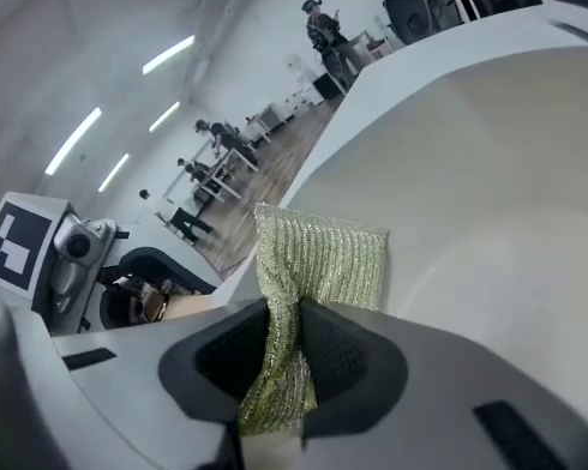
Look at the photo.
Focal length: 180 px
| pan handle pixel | Can't see any pan handle |
| the scrubber at (321,248) camera depth | 119 mm |
